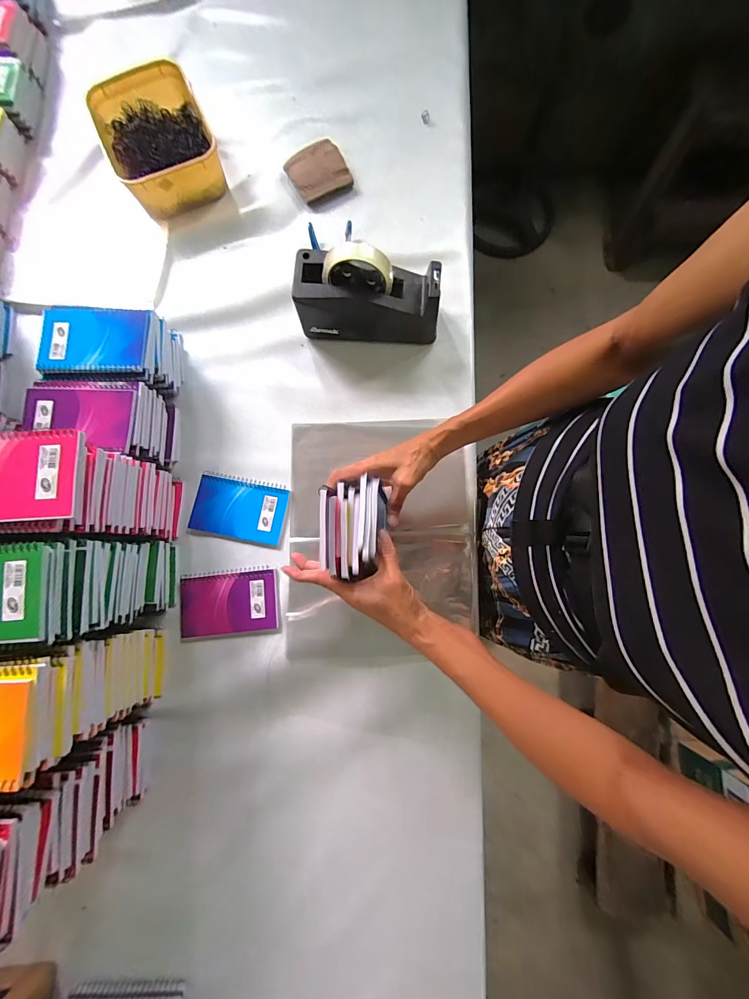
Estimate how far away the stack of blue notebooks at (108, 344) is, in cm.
49.9
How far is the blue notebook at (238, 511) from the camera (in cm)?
50.9
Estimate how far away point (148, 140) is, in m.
0.54
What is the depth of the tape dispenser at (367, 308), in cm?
50.0
